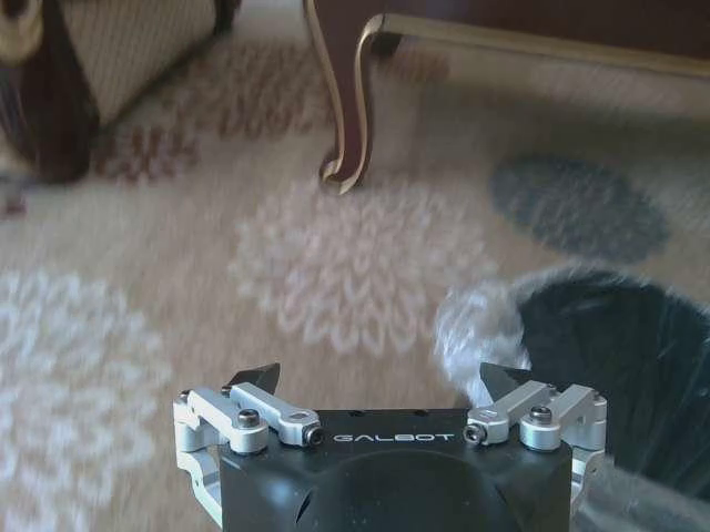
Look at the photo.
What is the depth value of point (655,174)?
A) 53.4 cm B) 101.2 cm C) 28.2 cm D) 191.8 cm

B)

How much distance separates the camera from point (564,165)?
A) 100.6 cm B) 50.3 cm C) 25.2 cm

A)

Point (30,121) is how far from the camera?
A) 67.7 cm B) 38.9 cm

A)

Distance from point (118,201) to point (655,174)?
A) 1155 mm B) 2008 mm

A)

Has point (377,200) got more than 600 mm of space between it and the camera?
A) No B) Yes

B)

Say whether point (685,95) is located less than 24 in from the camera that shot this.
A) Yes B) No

B)

